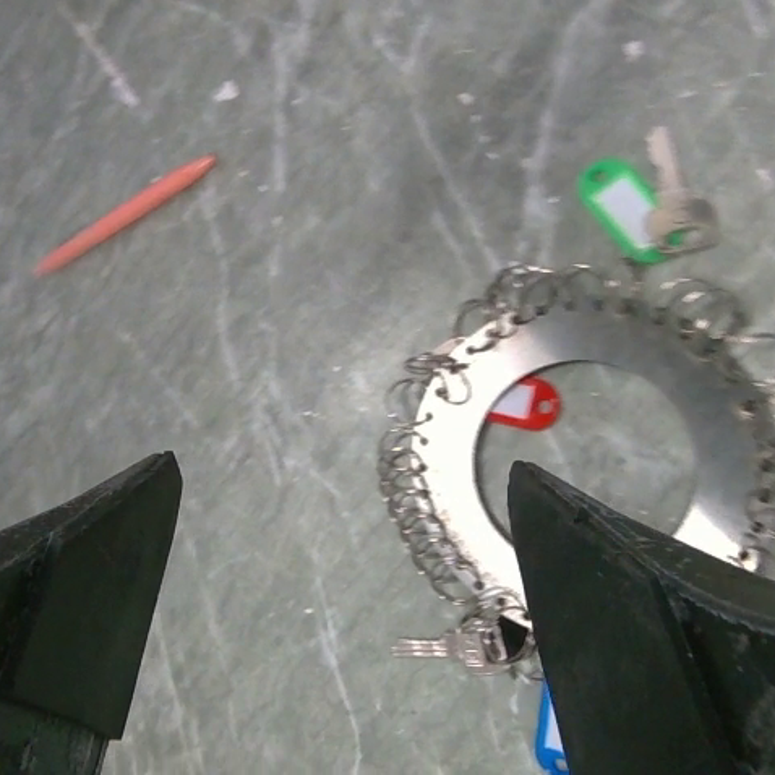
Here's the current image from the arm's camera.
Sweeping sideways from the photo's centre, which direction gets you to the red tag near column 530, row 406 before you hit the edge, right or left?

right

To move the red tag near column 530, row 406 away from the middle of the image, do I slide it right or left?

right

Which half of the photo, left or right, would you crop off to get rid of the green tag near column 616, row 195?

right

